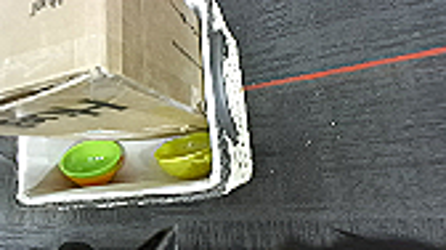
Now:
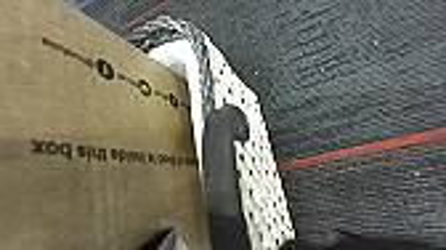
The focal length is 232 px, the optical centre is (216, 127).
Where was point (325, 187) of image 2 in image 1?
[269, 100]
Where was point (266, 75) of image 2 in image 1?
[244, 30]
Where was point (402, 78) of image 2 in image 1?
[321, 40]
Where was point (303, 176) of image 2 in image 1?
[258, 94]
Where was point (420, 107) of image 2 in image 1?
[326, 57]
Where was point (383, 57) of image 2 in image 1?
[314, 26]
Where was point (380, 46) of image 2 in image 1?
[314, 19]
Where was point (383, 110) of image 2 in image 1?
[308, 57]
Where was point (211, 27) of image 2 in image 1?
out of view
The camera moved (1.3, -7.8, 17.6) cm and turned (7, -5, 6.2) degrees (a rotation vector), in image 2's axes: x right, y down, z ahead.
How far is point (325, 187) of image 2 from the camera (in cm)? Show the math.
Same point in image 1: (269, 100)
Lens distortion: small
With the camera's turn undone = (269, 100) rotated by (-7, 5, -6.2) degrees = (288, 121)
Disparity in y = 121 - 187 = -66 px
Pixels from centre = 121 - 127 = -6 px
Depth = (focal length × move down - pixels from centre × move ahead) / disparity = (232 × (-7.8) - (-6) × 17.6) / (-66) = (-1809.6 - (-105.6)) / (-66) = -1704 / (-66) = 25.8 cm
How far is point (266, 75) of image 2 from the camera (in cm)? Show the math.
Same point in image 1: (244, 30)
Lens distortion: small
With the camera's turn undone = (244, 30) rotated by (-7, 5, -6.2) degrees = (254, 57)
Disparity in y = 57 - 75 = -18 px
Pixels from centre = 57 - 127 = -70 px
Depth = (focal length × move down - pixels from centre × move ahead) / disparity = (232 × (-7.8) - (-70) × 17.6) / (-18) = (-1809.6 - (-1232)) / (-18) = -577.6 / (-18) = 32.1 cm
